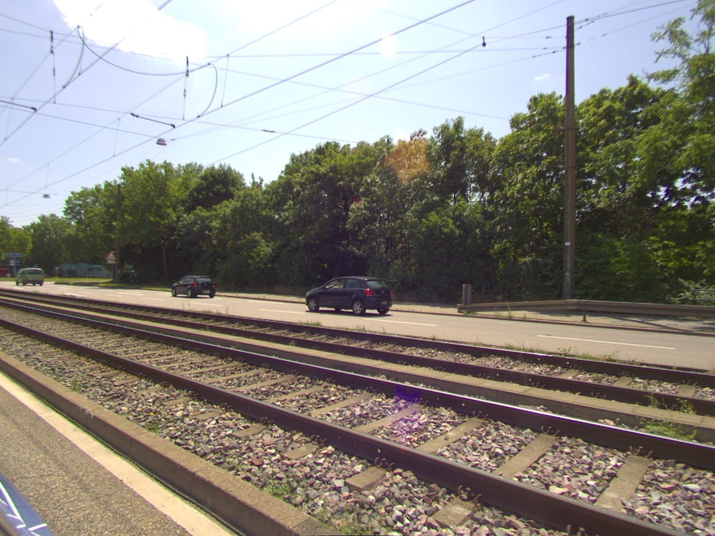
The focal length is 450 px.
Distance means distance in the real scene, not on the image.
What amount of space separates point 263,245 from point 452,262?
1836 centimetres

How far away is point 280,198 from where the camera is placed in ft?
121

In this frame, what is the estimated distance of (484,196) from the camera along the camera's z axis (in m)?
25.9

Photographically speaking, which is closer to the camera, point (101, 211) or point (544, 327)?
point (544, 327)

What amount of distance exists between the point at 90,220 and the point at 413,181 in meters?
49.2

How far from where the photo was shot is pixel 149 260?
5858 centimetres

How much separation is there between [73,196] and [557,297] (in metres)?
73.6

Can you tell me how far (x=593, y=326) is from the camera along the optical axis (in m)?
14.1

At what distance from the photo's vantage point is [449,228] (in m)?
22.0

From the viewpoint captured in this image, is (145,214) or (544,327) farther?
(145,214)

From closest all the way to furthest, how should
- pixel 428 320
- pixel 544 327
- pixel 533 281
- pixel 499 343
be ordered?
1. pixel 499 343
2. pixel 544 327
3. pixel 428 320
4. pixel 533 281

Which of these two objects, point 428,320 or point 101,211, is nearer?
point 428,320

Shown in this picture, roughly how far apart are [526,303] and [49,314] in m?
19.0

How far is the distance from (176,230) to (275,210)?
57.8ft

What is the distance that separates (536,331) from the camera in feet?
44.4

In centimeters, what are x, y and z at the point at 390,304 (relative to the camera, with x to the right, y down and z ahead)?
(117, 126, 1595)

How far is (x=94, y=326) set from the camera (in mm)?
12933

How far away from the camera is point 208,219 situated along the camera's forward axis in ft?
151

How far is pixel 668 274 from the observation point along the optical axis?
56.5 feet

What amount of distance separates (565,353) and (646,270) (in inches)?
430

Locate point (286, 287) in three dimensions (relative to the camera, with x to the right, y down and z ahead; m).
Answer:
(-5.41, 1.46, 33.92)

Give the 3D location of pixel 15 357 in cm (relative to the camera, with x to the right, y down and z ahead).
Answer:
(-578, 147, 750)

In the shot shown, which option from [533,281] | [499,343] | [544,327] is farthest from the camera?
[533,281]
